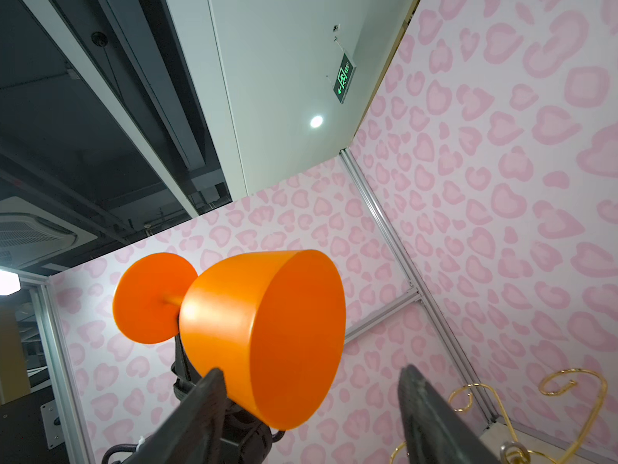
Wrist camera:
the surface at (434,90) vs the surface at (150,273) farther	The surface at (434,90)
the surface at (325,73) depth (from camera)	84 inches
the surface at (309,284)–the surface at (325,73) distance	93 inches
depth to the surface at (448,15)	20 inches
